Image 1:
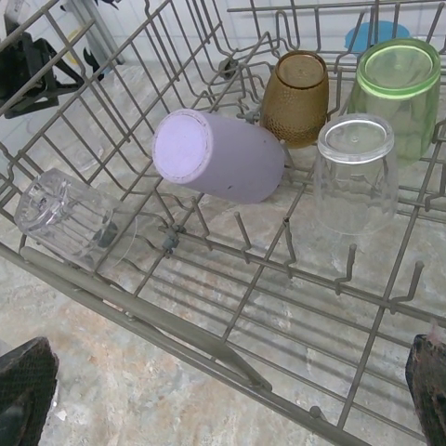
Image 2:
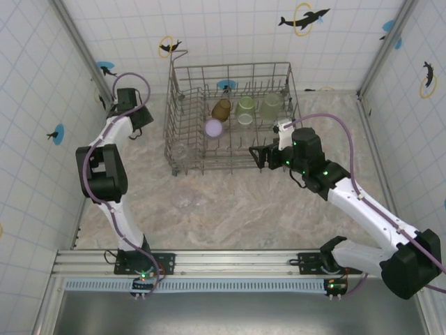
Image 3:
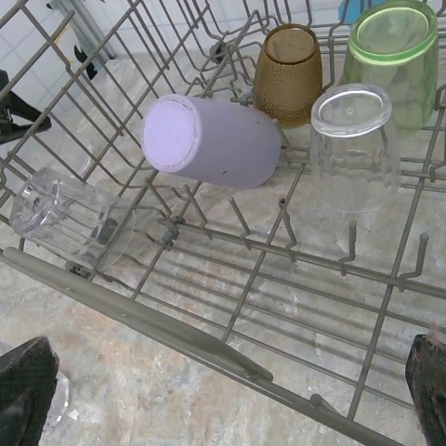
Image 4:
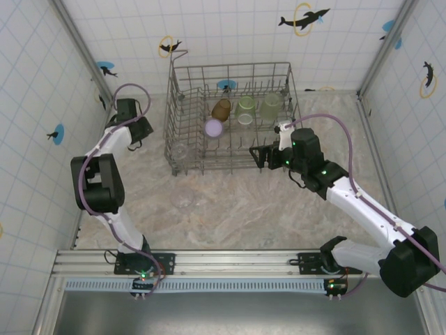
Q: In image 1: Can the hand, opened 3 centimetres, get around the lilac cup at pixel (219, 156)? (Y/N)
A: N.
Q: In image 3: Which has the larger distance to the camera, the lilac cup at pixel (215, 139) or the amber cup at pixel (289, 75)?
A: The amber cup.
